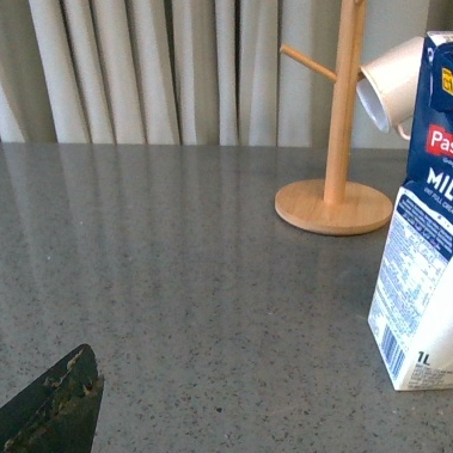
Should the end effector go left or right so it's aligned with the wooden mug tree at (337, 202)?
right

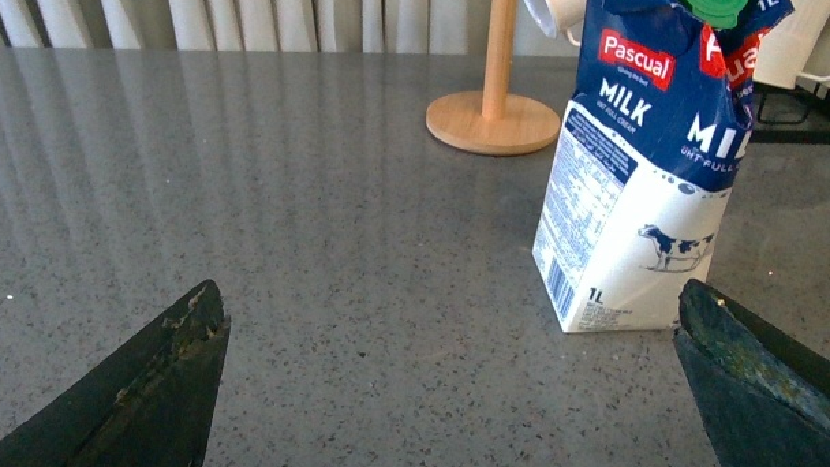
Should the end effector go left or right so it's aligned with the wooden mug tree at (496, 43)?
right

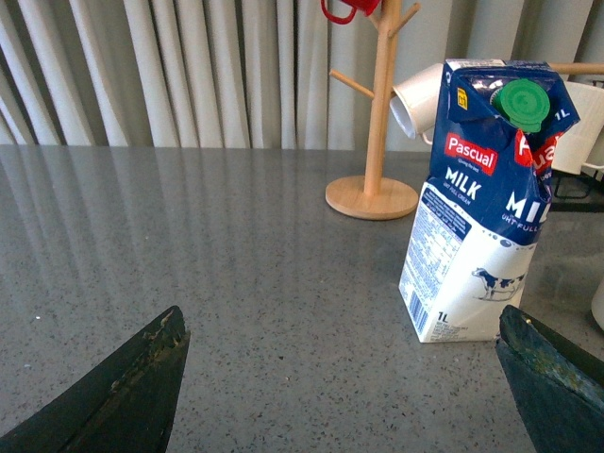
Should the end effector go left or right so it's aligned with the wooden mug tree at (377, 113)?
right

